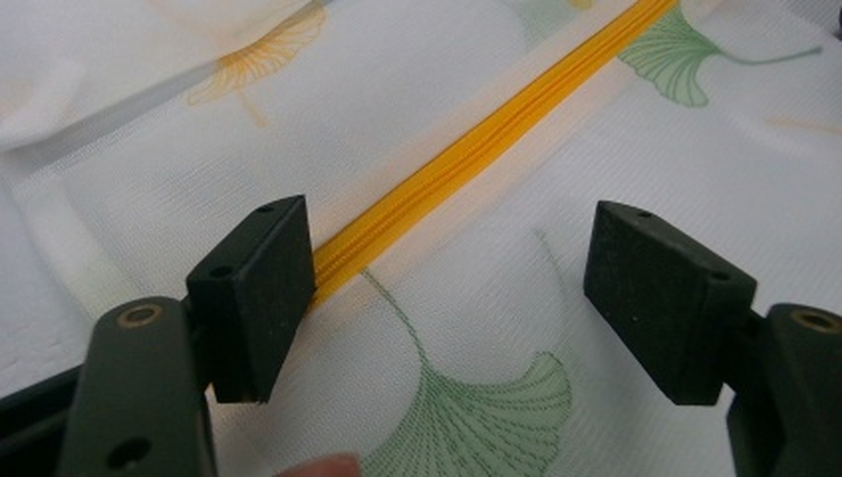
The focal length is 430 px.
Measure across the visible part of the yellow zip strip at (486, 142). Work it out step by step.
Real size ≈ 1.1 cm
Endpoints: (474, 127), (497, 155)
Apparent size = √((497 - 474)² + (155 - 127)²) = 36 px
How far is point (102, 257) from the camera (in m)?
0.108
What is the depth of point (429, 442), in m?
0.094
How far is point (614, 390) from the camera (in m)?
0.100
